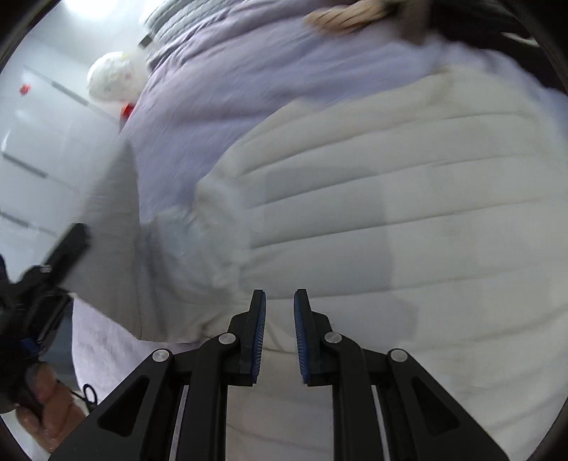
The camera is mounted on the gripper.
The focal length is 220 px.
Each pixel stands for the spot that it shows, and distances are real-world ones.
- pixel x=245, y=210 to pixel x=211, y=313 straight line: 0.107 m
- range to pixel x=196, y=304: 0.197 m
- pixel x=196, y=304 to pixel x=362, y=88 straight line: 0.319 m
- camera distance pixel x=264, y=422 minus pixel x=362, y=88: -0.081 m
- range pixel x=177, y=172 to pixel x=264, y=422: 0.382 m
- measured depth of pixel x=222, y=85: 0.388 m
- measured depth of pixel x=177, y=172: 0.342 m
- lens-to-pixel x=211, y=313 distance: 0.189 m
